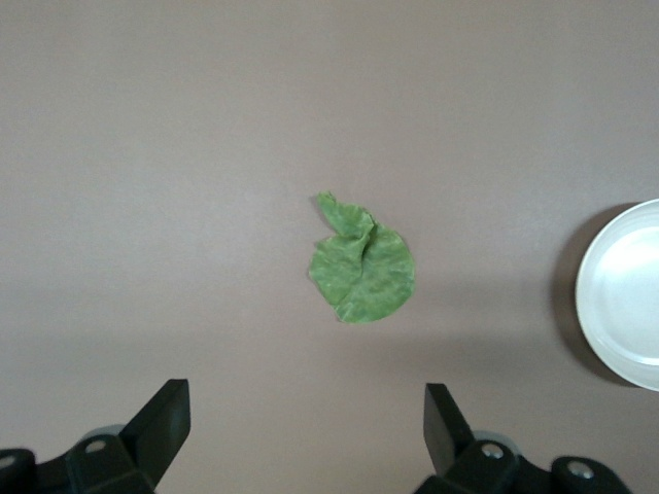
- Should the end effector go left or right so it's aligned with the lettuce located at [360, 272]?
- right
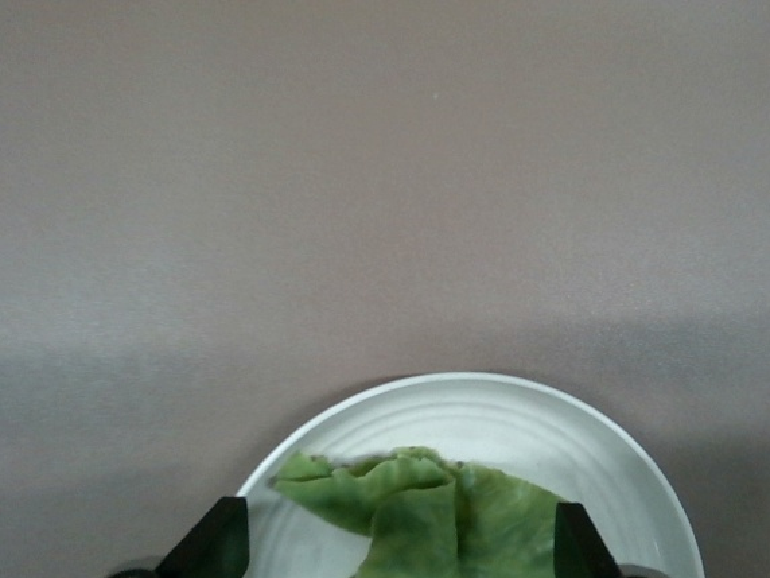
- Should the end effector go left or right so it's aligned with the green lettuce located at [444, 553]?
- right
